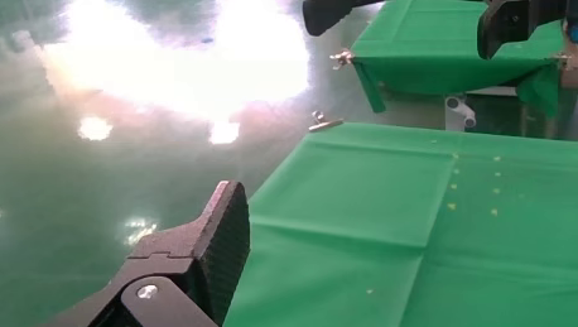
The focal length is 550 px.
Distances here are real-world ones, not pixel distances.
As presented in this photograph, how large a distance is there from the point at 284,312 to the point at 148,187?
1.593 meters

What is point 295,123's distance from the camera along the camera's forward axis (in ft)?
8.262

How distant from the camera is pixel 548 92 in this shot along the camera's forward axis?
1.336m

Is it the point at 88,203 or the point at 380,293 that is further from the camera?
the point at 88,203

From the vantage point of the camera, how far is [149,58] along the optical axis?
3290 mm

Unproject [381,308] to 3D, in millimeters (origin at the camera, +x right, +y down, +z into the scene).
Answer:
(118, 184, 685)

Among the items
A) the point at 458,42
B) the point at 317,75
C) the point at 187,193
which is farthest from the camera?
the point at 317,75

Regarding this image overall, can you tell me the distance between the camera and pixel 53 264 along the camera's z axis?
6.180 feet

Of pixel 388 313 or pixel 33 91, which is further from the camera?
pixel 33 91

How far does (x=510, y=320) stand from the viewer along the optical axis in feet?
2.115

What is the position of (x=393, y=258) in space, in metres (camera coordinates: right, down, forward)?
(0.147, 0.133, 0.756)

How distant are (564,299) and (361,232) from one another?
296 mm

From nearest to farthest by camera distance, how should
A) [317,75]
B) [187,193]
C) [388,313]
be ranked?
[388,313], [187,193], [317,75]

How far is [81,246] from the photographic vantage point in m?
1.949

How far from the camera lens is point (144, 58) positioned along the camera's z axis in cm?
329.5

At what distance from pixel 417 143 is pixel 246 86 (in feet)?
6.466

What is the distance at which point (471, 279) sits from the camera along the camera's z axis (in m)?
0.706

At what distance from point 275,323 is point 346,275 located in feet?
0.381

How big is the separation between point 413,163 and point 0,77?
9.448ft

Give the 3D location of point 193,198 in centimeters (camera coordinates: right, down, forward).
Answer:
(-33.7, 13.0, 211.0)

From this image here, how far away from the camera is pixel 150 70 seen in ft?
10.336

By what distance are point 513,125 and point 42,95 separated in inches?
90.21

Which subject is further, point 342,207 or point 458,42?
point 458,42
